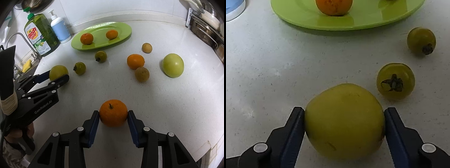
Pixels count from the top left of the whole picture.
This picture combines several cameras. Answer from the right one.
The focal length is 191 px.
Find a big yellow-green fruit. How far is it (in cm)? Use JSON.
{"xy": [345, 133], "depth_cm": 9.3}
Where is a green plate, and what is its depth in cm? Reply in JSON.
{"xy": [296, 7], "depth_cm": 23.0}
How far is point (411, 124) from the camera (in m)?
0.134
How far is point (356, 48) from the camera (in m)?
0.192
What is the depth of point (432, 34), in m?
0.166
